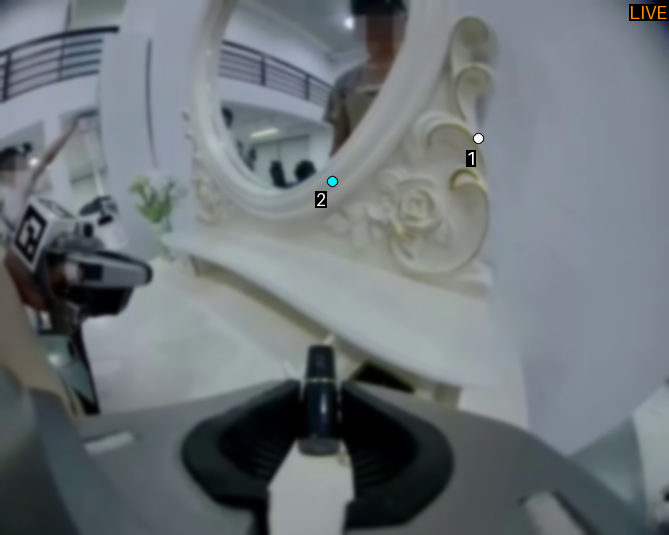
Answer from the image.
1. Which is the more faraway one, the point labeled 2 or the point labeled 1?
The point labeled 2
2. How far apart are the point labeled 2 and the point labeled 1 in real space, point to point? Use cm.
18.2 cm
